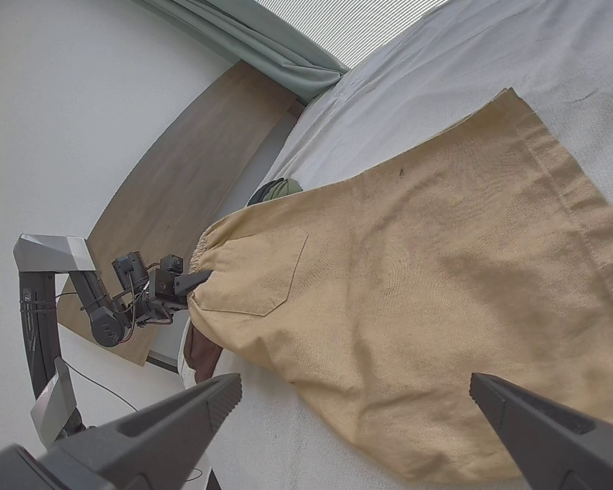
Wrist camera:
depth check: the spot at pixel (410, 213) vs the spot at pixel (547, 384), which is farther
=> The spot at pixel (410, 213)
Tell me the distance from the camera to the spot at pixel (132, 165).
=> ~924 millimeters
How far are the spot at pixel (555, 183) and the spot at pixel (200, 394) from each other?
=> ~213 millimeters
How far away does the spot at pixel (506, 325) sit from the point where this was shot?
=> ~100 millimeters
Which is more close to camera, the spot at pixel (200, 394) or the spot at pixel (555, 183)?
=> The spot at pixel (200, 394)
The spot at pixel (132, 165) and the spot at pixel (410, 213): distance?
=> ~1134 millimeters
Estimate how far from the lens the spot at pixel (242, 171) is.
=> ~1121 millimeters
